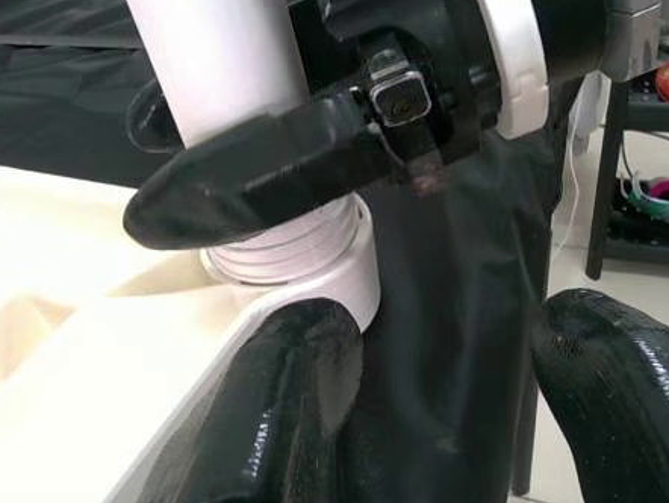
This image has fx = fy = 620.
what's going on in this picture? a black robot hand is holding a white tube with its end at a round white socket on the corner of a pale surface, with dark plastic-looking sheeting around it.
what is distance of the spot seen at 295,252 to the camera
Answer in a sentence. The spot seen at 295,252 has a depth from the camera of 0.181 m.
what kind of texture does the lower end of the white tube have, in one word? threaded
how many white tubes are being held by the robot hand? there's one white tube in the robot hand's grip.
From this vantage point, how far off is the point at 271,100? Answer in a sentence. By my estimate, the point at 271,100 is 0.156 m from the camera.
